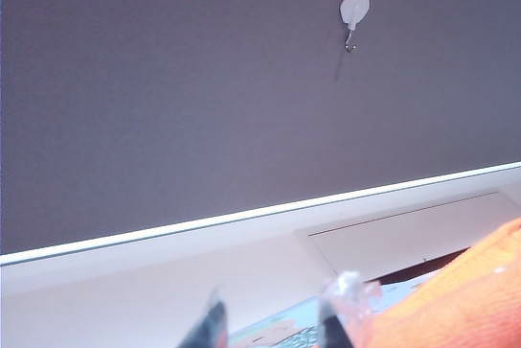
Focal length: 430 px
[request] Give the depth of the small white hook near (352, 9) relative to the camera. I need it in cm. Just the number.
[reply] 39.3
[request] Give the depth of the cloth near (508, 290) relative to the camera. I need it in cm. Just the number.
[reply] 16.1
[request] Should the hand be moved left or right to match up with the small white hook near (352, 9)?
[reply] right
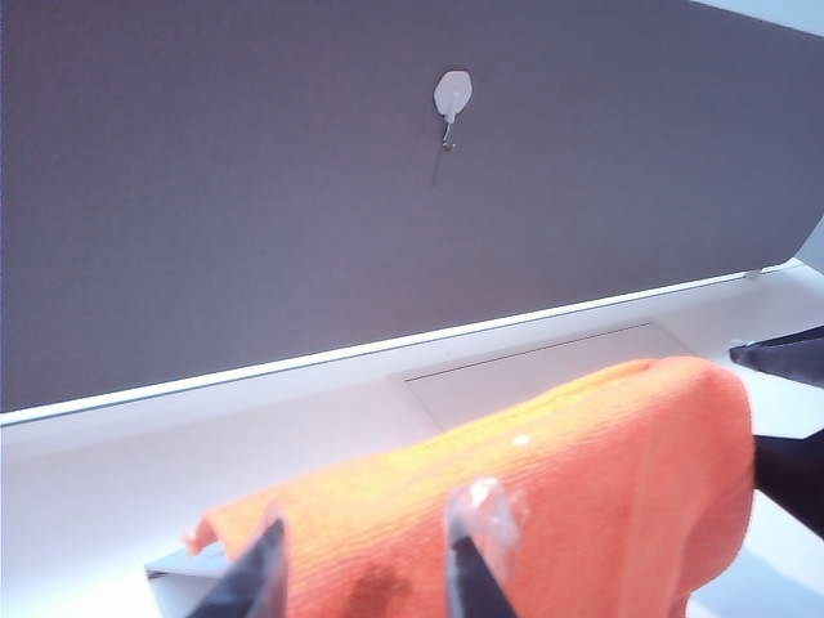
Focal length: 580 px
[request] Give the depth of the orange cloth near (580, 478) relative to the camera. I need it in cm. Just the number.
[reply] 20.1
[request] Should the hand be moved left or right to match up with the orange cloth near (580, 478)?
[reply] right
